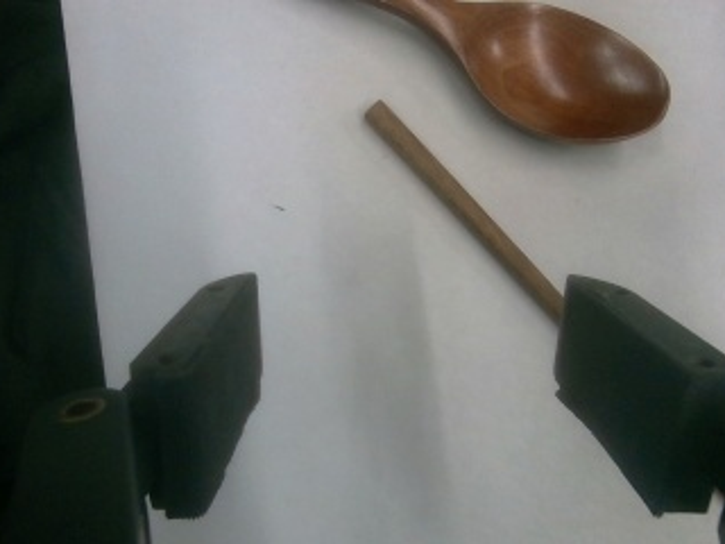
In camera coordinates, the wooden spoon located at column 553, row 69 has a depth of 5.8 inches.
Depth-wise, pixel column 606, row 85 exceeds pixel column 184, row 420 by 3.1 inches.
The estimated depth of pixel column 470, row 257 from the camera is 6.2 inches.
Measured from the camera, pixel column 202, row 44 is 6.0 inches away.
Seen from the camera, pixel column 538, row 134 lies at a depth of 6.4 inches.
